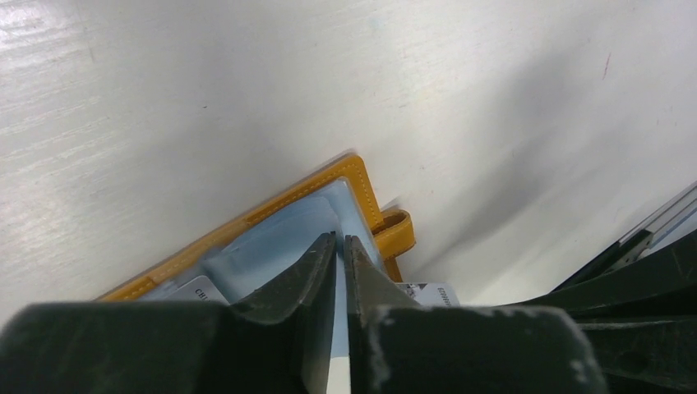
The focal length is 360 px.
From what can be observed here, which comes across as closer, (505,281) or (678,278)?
(678,278)

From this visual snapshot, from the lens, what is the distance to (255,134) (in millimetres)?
140

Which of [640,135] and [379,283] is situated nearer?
[379,283]

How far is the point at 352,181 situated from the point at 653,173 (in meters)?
0.361

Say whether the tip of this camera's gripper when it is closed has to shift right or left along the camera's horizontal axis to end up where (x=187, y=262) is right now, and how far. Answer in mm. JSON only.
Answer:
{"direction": "left", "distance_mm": 63}

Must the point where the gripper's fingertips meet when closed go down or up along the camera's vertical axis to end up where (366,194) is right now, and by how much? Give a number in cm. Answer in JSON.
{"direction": "up", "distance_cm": 2.0}

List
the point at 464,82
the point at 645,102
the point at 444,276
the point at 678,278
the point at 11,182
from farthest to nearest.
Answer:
the point at 645,102
the point at 444,276
the point at 464,82
the point at 678,278
the point at 11,182

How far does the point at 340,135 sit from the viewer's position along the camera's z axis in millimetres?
160

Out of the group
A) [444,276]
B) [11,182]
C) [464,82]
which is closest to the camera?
[11,182]

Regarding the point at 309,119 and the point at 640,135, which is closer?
the point at 309,119

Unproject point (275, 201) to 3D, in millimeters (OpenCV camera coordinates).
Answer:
(-34, 0, 155)

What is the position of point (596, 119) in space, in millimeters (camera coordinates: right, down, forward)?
(181, -61, 263)

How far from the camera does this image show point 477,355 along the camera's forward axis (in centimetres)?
3.1

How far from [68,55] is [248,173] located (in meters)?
0.067

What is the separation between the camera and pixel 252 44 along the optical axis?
0.416 feet

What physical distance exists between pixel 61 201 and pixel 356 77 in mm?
117

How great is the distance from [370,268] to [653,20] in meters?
0.290

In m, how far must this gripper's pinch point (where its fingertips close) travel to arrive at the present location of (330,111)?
0.055

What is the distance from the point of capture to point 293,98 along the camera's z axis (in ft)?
0.468

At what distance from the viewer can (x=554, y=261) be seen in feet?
1.069

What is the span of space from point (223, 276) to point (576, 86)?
0.245 m

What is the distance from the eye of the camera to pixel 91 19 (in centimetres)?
10.3

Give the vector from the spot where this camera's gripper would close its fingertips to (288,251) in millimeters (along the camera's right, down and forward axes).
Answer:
(-25, 6, 10)

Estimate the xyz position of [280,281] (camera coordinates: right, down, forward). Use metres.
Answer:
(-0.019, 0.021, 0.093)

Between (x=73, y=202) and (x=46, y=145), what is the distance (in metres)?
0.020

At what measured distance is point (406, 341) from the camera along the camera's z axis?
3.2 cm

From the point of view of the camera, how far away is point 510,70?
19.8 centimetres
